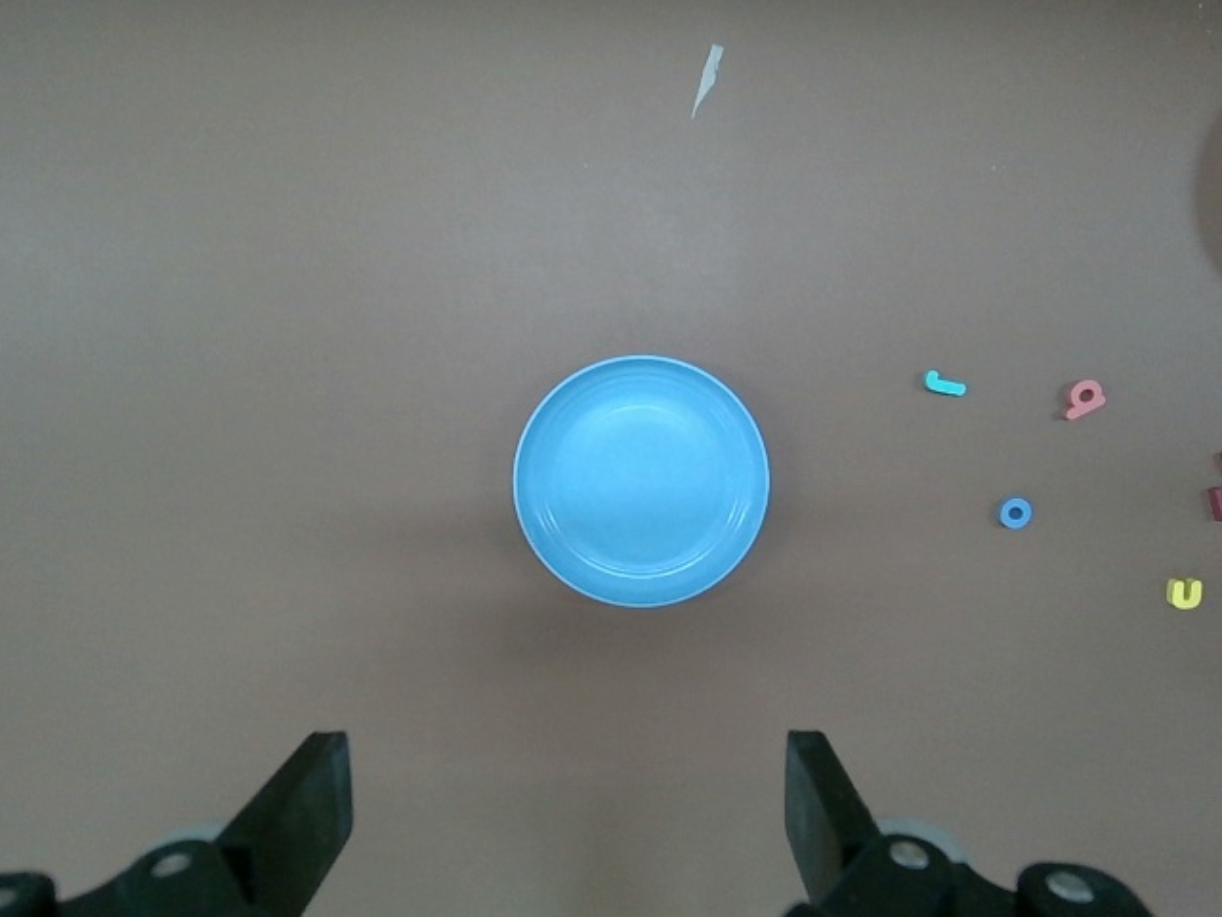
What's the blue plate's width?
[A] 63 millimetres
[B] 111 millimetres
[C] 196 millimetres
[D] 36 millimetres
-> [C] 196 millimetres
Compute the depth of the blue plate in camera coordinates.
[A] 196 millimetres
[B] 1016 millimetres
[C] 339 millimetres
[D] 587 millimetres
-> [D] 587 millimetres
